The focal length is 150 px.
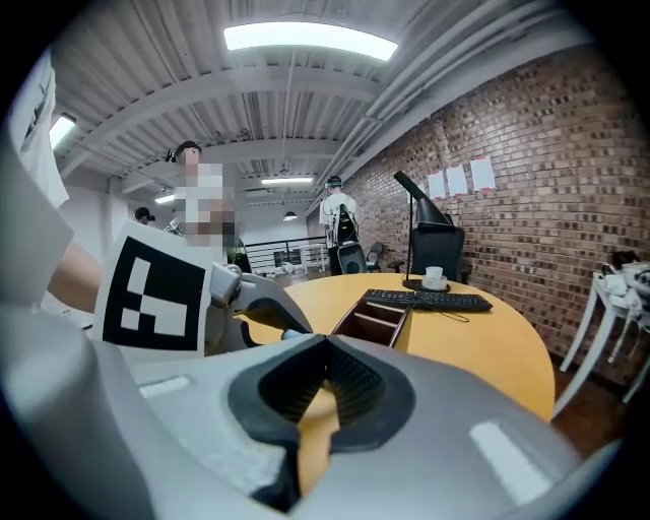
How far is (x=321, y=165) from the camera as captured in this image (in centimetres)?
373.9

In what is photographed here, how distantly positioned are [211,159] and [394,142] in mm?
3133

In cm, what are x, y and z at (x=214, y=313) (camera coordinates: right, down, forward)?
(-9.0, 4.4, 10.3)

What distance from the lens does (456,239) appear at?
110.1 cm

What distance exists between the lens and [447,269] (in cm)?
115.8

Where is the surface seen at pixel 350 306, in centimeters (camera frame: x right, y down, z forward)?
(8.8, 17.4, 54.1)

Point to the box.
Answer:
(373, 318)

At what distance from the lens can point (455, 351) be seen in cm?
24.2

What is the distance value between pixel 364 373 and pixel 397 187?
251.0cm

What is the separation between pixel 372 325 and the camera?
0.251 meters

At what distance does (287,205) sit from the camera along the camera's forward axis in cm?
433.1

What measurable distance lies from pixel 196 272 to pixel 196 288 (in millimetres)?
11

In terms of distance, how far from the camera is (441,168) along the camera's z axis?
1327 mm

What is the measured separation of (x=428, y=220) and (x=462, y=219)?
4.004 feet

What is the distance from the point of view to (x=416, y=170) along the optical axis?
1651mm

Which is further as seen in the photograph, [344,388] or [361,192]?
[361,192]

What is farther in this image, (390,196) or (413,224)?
(390,196)

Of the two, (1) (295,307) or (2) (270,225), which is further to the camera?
(2) (270,225)
